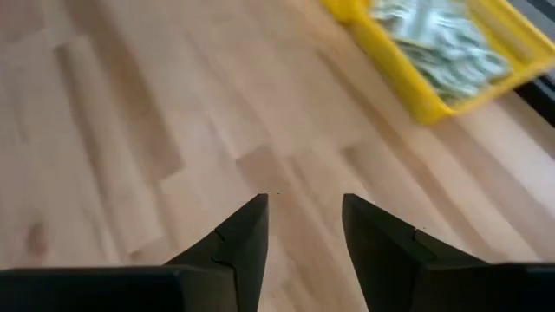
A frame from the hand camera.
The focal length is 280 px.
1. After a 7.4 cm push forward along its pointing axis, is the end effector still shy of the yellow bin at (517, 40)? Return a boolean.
True
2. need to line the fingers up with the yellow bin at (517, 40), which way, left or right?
Right
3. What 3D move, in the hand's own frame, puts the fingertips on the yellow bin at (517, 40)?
19.3 cm to the right, 6.6 cm up, 16.9 cm forward
